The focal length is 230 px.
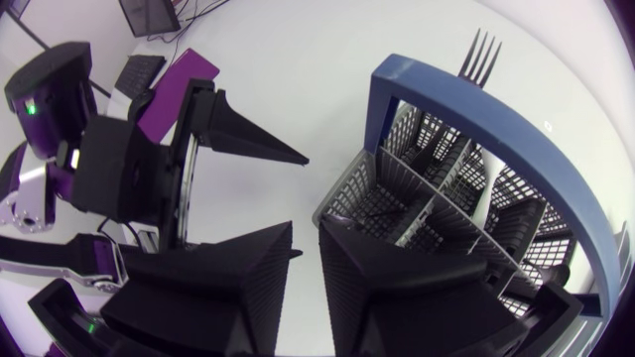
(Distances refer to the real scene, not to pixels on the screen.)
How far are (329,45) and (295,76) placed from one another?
9.4cm

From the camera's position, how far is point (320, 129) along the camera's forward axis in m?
0.32

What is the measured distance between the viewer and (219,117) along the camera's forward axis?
0.443 feet

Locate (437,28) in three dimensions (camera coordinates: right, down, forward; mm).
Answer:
(249, -269, 322)

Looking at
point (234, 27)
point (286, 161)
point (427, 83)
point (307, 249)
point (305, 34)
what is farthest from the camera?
point (234, 27)

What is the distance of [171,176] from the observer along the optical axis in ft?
0.38

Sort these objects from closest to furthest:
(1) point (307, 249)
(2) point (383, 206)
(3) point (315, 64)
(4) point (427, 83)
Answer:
1. (4) point (427, 83)
2. (2) point (383, 206)
3. (1) point (307, 249)
4. (3) point (315, 64)

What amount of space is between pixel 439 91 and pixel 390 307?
6.7 centimetres

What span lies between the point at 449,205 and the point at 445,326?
130 millimetres

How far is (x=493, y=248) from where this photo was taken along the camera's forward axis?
0.12 metres

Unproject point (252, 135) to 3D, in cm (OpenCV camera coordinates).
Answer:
(-3.7, -2.1, 14.6)

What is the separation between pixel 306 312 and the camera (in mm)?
240

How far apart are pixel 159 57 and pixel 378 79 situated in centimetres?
76.3

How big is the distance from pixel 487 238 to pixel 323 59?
1.168 feet

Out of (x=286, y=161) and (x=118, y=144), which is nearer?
(x=118, y=144)

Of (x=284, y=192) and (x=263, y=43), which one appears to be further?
(x=263, y=43)

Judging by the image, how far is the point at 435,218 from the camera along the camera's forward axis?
18.3cm

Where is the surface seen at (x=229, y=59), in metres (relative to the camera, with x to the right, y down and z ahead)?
(-0.177, -0.244, 0.445)

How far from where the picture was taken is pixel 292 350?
0.22m

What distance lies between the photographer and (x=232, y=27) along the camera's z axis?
502mm

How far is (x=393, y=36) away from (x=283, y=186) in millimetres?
329

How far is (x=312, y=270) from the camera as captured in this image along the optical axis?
257 millimetres

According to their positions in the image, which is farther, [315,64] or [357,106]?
[315,64]
